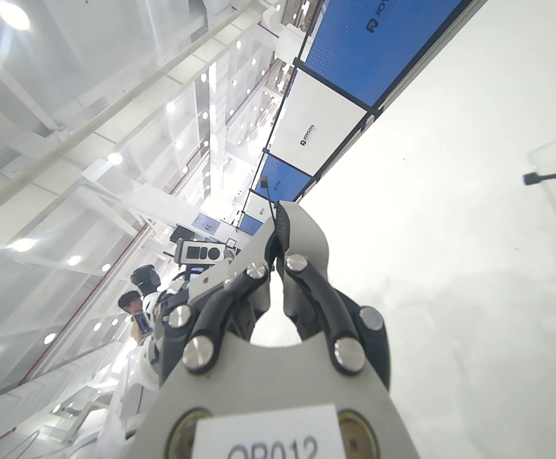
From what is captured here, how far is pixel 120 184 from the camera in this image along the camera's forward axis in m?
5.532

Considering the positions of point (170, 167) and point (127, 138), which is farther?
point (170, 167)

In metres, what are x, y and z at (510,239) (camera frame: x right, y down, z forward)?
(0.144, 0.013, 0.124)

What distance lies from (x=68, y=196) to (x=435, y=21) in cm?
755.4

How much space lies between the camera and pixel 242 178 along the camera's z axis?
812.0cm

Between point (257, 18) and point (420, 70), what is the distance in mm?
8539

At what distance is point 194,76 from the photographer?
6286 millimetres

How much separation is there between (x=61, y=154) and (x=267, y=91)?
7.097m

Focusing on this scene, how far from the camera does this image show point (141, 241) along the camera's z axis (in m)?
6.894

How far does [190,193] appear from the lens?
7891 mm

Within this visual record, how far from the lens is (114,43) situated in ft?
16.131

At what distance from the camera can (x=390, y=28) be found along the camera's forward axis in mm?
1687

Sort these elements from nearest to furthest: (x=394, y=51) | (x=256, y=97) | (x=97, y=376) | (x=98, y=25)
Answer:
(x=394, y=51), (x=98, y=25), (x=97, y=376), (x=256, y=97)

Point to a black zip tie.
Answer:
(264, 182)

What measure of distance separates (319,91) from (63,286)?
8.588 metres

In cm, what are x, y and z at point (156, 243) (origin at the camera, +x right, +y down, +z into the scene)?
(-460.5, 87.6, 711.9)

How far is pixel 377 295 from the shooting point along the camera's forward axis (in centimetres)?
20.2

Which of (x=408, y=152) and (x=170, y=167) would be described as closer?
(x=408, y=152)
